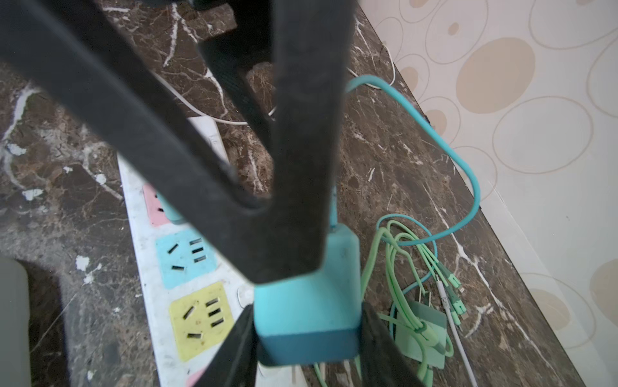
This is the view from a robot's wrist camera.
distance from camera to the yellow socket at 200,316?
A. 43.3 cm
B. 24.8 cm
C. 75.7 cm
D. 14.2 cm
D

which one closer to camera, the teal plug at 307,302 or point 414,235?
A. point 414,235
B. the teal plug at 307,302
B

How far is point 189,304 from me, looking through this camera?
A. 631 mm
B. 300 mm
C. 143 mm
C

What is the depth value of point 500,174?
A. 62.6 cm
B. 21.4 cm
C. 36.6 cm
C

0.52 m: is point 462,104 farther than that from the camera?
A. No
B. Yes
A

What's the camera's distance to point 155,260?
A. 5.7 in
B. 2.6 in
A

